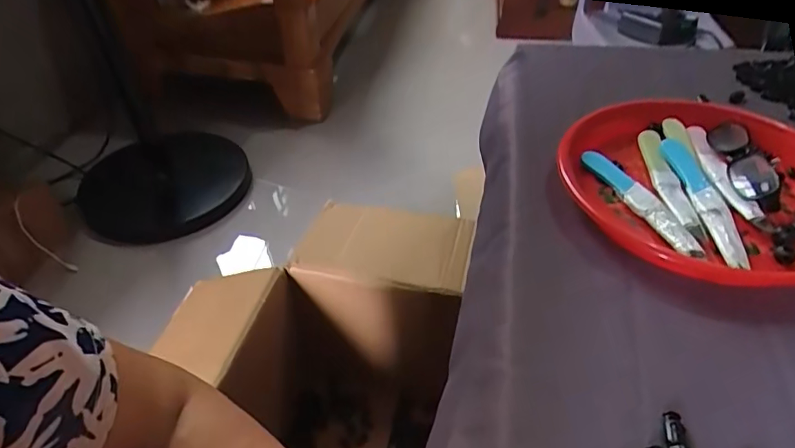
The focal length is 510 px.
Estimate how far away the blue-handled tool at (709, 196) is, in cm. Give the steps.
Edge pixels: (668, 136), (747, 269)
True span across the line of sight ≈ 13.7 cm
Span in pixels = sqrt((747 - 668)^2 + (269 - 136)^2) = 155 px
Distance from the camera = focal length * true span / span in pixels = 510 * 13.7 / 155 = 45.1 cm
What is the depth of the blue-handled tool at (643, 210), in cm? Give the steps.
Edge pixels: (586, 151), (703, 258)
True span across the line of sight ≈ 14.1 cm
Span in pixels = sqrt((703 - 586)^2 + (258 - 151)^2) = 159 px
Distance from the camera = focal length * true span / span in pixels = 510 * 14.1 / 159 = 45.2 cm
